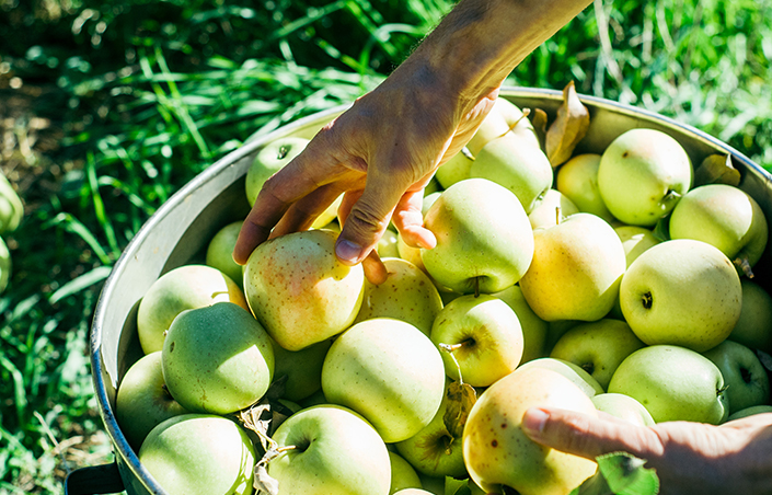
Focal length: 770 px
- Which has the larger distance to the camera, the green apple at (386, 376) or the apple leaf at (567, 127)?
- the apple leaf
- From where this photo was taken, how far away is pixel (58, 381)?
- 28.4 in
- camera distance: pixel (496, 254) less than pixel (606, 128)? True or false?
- true
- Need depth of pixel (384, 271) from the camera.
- 19.7 in
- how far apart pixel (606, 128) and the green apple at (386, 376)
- 11.3 in
